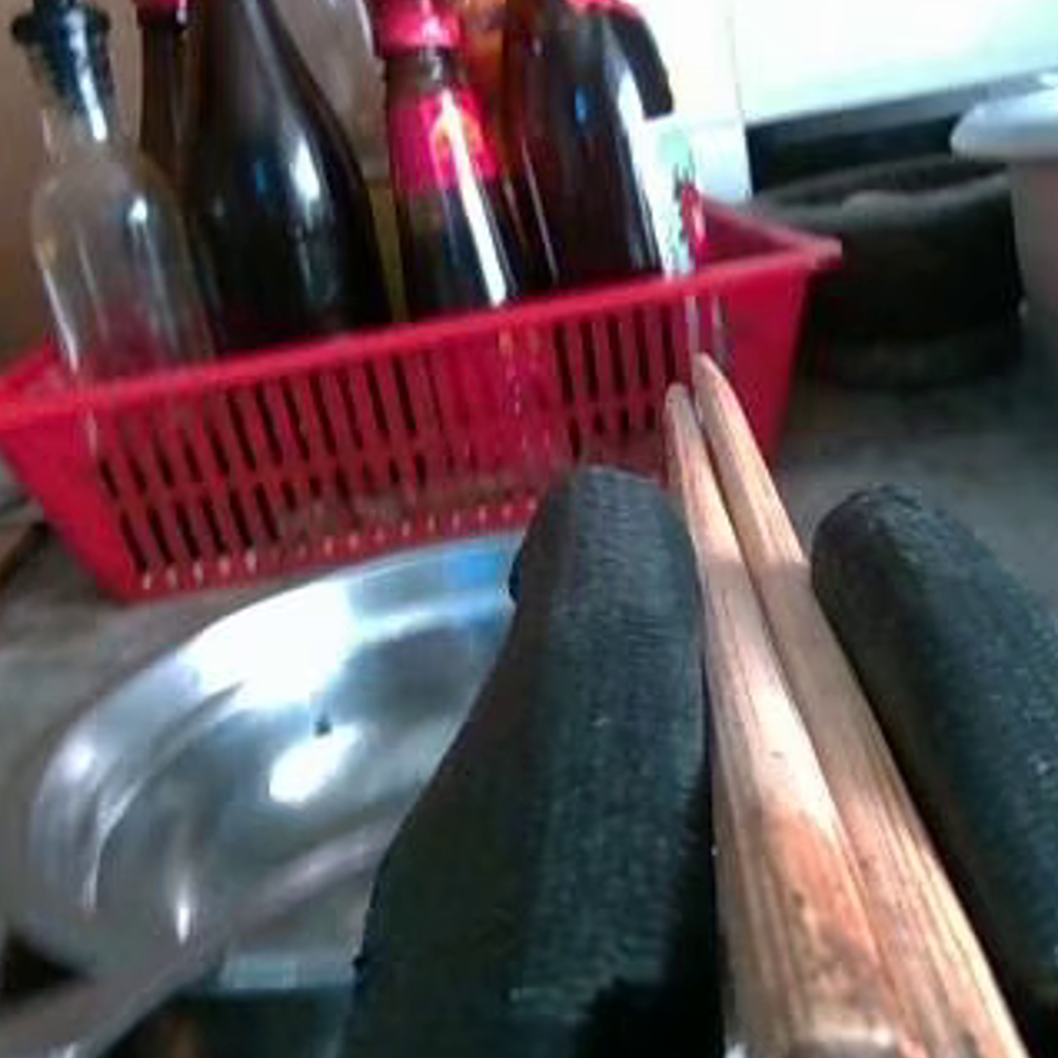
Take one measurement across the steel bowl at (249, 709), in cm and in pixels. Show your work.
Actual size ≈ 5.2 cm
Opposite edges: (203, 630), (323, 837)
Apparent size = √((323 - 203)² + (837 - 630)²) = 239 px
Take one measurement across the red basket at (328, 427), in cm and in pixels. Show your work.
Actual size ≈ 26.5 cm
Opposite edges: (28, 492), (796, 328)
Apparent size = √((796 - 28)² + (492 - 328)²) = 785 px
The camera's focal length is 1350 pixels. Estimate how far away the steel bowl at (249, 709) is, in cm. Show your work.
Depth = focal length · actual size / apparent size = 1350 · 5.2 / 239 = 29.4 cm
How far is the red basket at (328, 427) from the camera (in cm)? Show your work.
Depth = focal length · actual size / apparent size = 1350 · 26.5 / 785 = 45.6 cm
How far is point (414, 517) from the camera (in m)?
0.48
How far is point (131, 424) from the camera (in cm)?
44.2
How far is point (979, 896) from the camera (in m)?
0.06
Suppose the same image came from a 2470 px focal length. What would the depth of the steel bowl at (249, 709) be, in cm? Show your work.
Depth = focal length · actual size / apparent size = 2470 · 5.2 / 239 = 53.7 cm
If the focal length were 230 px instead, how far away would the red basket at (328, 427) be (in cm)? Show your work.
Depth = focal length · actual size / apparent size = 230 · 26.5 / 785 = 7.8 cm
